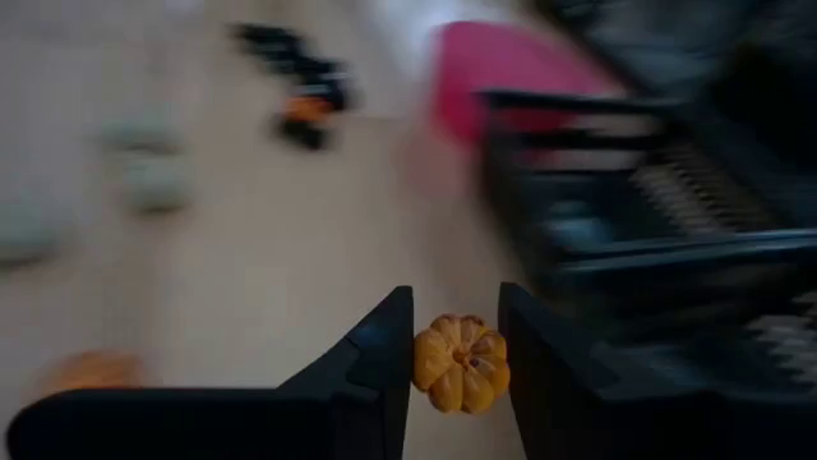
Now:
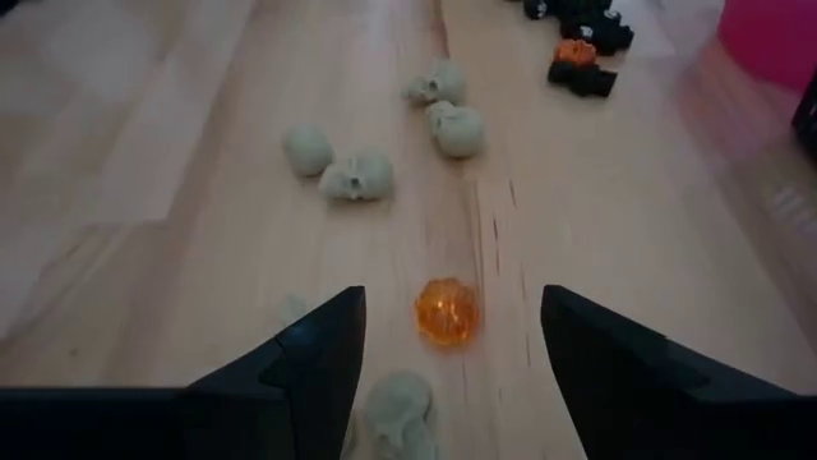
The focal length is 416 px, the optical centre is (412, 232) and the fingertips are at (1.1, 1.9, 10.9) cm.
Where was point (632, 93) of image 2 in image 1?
[356, 148]
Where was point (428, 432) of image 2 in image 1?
out of view
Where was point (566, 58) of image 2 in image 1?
[291, 111]
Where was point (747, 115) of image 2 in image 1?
[449, 170]
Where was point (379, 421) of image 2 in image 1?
out of view
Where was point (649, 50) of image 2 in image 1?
[379, 111]
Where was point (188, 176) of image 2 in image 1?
out of view
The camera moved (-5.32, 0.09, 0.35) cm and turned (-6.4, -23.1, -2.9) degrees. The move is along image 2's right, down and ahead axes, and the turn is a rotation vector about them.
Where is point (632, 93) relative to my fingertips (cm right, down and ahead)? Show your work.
Same point in image 1: (356, 148)
Lens distortion: small
With the camera's turn undone = (356, 148) rotated by (6.4, 23.1, 2.9) degrees = (534, 96)
Shift in x = 534 - 632 = -98 px
Pixels from centre = 534 - 412 = 122 px
Depth = (focal length * move right - pixels from centre * move ahead) / shift = (416 * (-5.32) - 122 * 0.35) / (-98) = (-2213.12 - 42.7) / (-98) = -2255.82 / (-98) = 23.0 cm
Right of the camera = (x - centre x) * depth / focal length = (632 - 412) * 23.0 / 416 = 12.2 cm
Down from the camera = (y - centre y) * depth / focal length = (93 - 232) * 23.0 / 416 = -7.7 cm
Offset = (right, down, depth) - fingertips = (12.2, -7.7, 23.0) - (1.1, 1.9, 10.9) = (11.1, -9.6, 12.1) cm
Between the fingers? no
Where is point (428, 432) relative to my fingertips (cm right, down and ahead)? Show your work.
Same point in image 1: out of view, so can't triangulate
Depth by eye: about 12.6 cm
Right of the camera = (x - centre x) * depth / focal length = (428 - 412) * 12.6 / 416 = 0.5 cm
Down from the camera = (y - centre y) * depth / focal length = (432 - 232) * 12.6 / 416 = 6.1 cm
Offset = (right, down, depth) - fingertips = (0.5, 6.1, 12.6) - (1.1, 1.9, 10.9) = (-0.6, 4.2, 1.7) cm
Between the fingers? no
